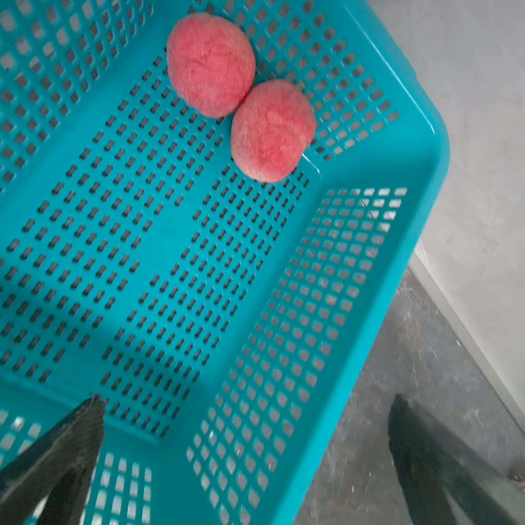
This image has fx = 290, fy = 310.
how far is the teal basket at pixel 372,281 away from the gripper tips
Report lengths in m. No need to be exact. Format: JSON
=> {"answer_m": 0.14}
